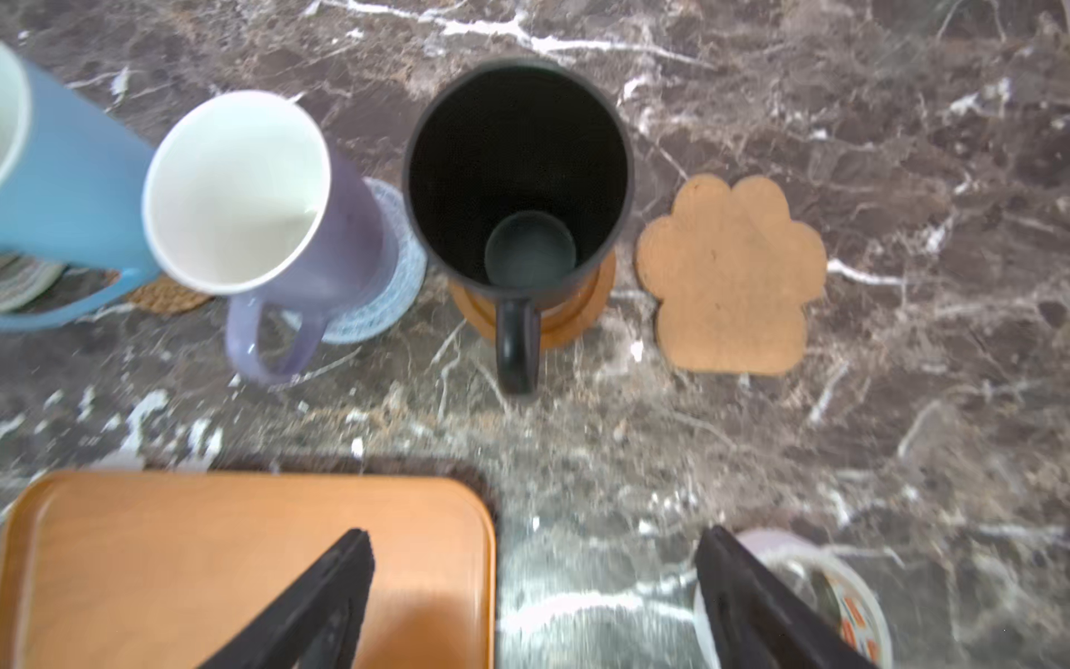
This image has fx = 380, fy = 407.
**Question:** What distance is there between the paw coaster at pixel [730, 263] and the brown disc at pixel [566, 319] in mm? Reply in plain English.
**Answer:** 109 mm or so.

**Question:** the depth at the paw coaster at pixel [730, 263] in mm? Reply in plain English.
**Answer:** Looks like 238 mm.

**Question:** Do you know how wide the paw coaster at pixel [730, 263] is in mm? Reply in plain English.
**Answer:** Maybe 116 mm.

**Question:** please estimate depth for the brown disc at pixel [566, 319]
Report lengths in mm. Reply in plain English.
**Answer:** Approximately 235 mm.

